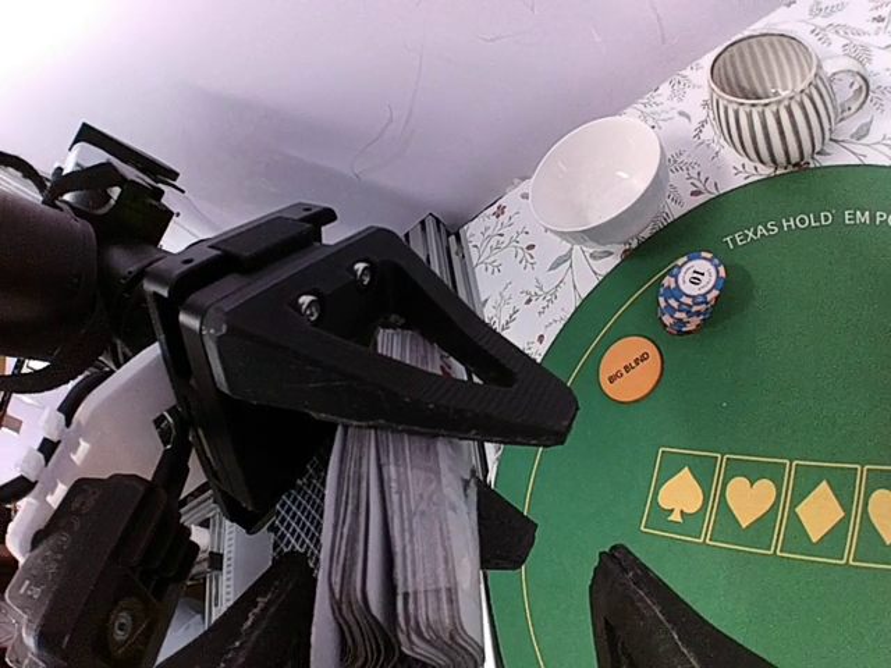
up/down move to align with the white ceramic bowl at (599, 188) (tool frame) = up 36 millimeters
up/down move to align with the striped cup (tool frame) = up 118 millimeters
the white ceramic bowl left/right from fingers = right 129 millimeters
range to the orange disc from gripper tips = 266 millimeters
distance camera to the striped cup = 238 millimeters
